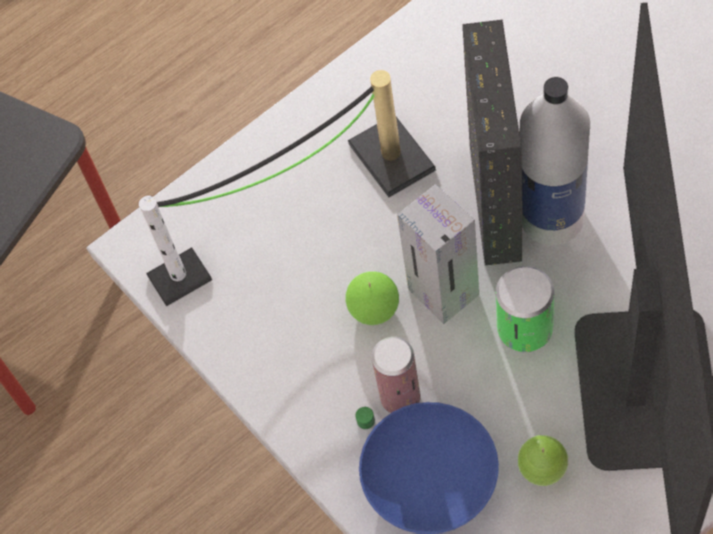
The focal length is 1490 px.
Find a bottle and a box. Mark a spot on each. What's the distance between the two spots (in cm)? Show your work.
Bottle: pixel (554, 164), depth ≈ 186.0 cm
Box: pixel (494, 141), depth ≈ 179.0 cm
Offset in the image plane ≈ 8.5 cm
Depth offset = 186.0 − 179.0 = 7.0 cm
Total distance = √(offset in the image plane² + depth offset²) = √(8.5² + 7.0²) = 11.0 cm
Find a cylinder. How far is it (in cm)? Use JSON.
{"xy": [364, 417], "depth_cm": 192.3}
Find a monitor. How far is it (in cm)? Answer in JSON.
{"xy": [651, 329], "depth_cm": 171.1}
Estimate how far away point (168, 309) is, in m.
2.053
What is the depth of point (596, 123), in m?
2.128
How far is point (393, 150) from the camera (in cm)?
209.4
